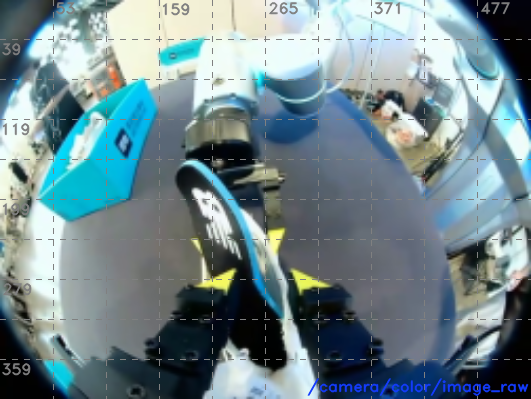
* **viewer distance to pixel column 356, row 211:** 275 millimetres
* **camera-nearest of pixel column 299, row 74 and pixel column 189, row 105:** Pixel column 299, row 74
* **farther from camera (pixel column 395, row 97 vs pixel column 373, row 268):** Pixel column 395, row 97
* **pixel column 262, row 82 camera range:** 247 millimetres
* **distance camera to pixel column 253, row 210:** 278 millimetres
